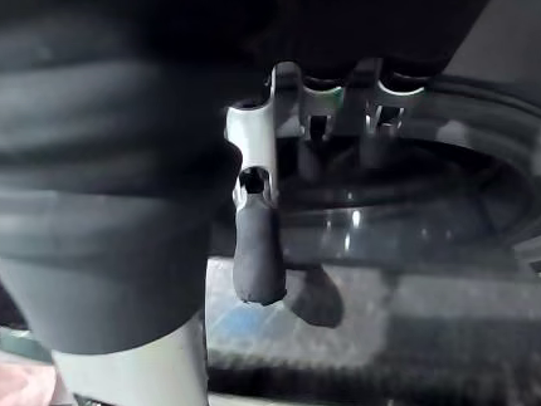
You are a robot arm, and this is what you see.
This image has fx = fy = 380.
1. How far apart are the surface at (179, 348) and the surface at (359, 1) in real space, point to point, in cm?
My estimate is 7.1 cm.
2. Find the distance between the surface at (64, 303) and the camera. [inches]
That's 2.5 in.
